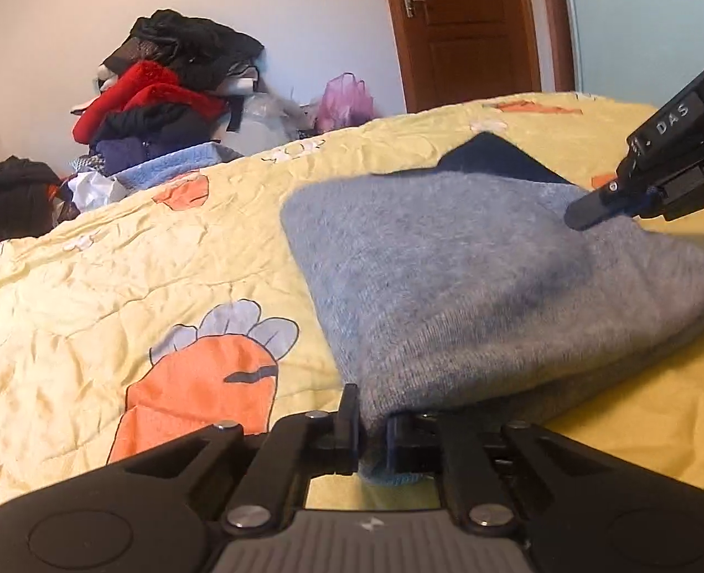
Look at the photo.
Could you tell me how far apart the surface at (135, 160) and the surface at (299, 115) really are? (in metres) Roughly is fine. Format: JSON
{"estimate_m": 0.80}
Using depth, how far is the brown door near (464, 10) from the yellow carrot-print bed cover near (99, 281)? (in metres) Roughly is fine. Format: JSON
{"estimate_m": 2.50}
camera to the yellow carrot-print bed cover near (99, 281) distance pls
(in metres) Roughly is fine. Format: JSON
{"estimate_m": 0.35}
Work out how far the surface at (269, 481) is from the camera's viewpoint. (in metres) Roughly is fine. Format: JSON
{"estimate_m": 0.07}
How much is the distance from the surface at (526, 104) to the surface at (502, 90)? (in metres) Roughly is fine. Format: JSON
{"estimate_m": 1.94}
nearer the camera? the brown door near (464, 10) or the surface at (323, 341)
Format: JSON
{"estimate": "surface at (323, 341)"}
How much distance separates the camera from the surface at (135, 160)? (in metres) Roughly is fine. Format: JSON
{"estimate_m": 1.43}
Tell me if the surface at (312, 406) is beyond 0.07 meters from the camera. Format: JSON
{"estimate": true}
